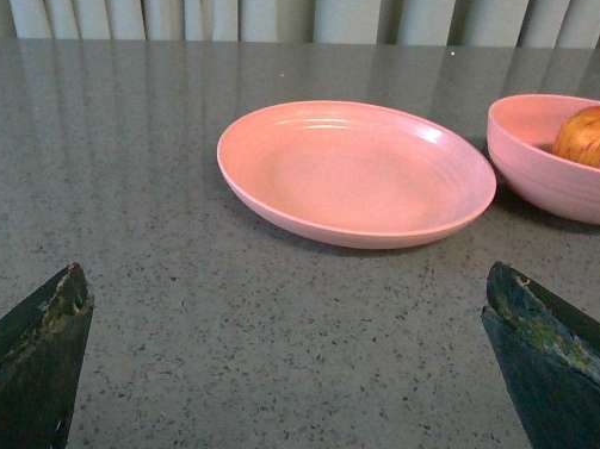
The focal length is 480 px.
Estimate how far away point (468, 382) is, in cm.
21.2
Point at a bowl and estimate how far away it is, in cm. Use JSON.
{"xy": [576, 192], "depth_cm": 28.5}
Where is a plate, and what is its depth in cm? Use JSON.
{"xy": [346, 174], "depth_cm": 36.6}
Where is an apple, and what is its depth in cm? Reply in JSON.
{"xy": [587, 138], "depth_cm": 31.9}
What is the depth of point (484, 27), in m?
0.711
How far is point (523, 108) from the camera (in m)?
0.375
